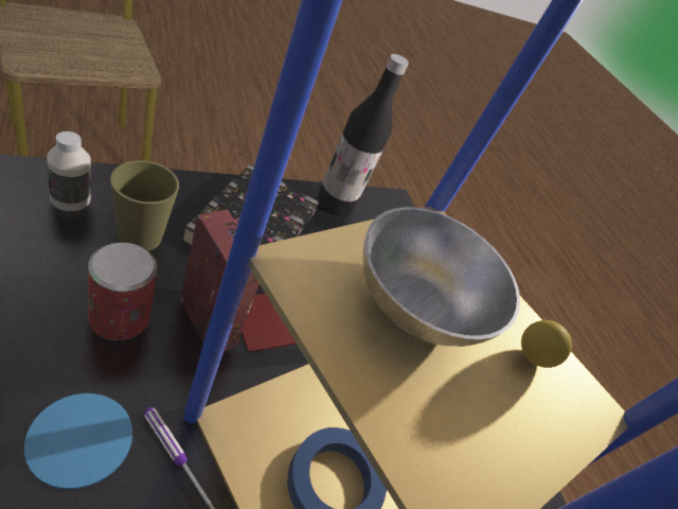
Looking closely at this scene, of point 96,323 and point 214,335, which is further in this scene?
point 96,323

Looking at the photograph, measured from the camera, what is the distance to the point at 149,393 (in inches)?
24.26

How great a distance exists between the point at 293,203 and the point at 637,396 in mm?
1898

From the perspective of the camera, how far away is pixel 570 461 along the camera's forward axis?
1.254ft

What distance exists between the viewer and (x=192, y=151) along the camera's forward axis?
218.8 cm

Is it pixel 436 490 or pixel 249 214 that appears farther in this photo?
pixel 249 214

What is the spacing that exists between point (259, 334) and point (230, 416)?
13.1 centimetres

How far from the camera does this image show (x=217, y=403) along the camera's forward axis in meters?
0.628

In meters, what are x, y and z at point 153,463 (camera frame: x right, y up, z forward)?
(-0.205, -0.231, 0.565)

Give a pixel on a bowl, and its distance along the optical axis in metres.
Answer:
[439, 278], 0.463 metres

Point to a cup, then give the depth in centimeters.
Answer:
[143,215], 68.9 centimeters

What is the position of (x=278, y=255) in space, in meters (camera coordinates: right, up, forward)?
(-0.050, 0.000, 0.423)

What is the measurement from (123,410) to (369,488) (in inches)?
11.77

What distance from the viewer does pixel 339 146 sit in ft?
2.895

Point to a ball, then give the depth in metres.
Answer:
[546, 344], 0.413 metres

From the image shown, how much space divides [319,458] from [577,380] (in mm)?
325

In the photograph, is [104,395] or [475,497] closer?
[475,497]

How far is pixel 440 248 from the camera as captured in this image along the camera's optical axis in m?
0.466

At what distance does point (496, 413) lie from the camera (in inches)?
15.33

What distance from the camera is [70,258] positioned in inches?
27.76
